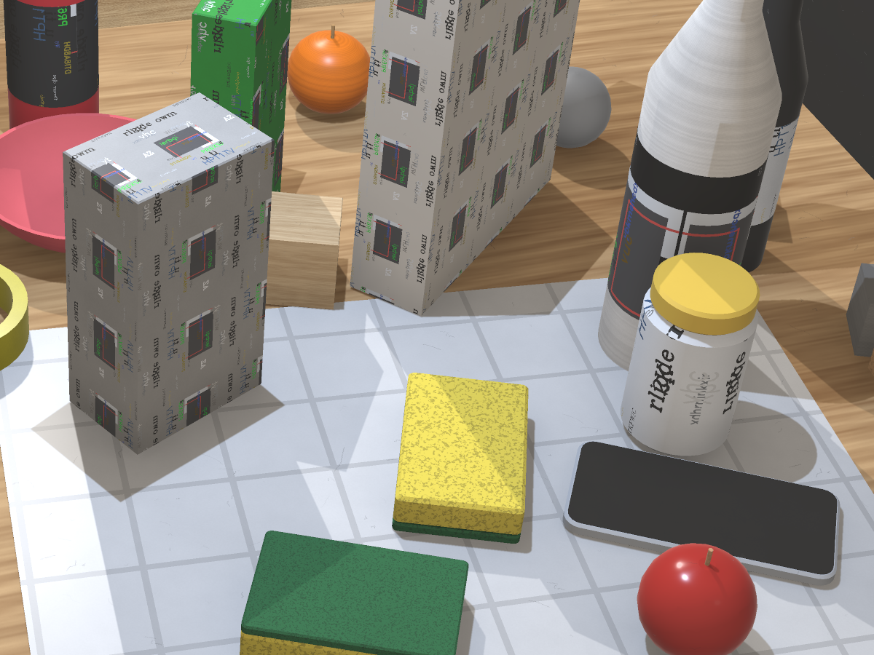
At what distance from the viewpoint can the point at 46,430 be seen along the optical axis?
3.514 ft

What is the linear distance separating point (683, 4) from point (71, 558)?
765mm

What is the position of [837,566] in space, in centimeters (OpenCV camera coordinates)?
(22.0, 13.1, 104.9)

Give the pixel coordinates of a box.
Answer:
(166, 268)

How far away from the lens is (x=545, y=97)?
124.2 cm

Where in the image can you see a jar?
(690, 354)

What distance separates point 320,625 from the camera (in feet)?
3.096

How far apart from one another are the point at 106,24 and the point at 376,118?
186.3 cm

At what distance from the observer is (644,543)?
104.1 centimetres

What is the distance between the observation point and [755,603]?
967 millimetres

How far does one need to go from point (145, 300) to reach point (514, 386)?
22.8 cm

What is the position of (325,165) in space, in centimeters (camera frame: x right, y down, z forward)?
(-7.6, -11.1, 130.6)

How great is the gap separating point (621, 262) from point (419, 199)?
125 mm

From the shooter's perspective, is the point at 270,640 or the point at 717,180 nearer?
the point at 270,640

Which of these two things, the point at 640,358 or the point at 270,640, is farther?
the point at 640,358

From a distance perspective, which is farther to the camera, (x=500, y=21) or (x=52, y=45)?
(x=52, y=45)

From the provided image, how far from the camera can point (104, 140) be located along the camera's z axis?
996mm

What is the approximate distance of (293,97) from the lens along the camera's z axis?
1369mm

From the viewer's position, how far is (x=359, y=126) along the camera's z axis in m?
1.349
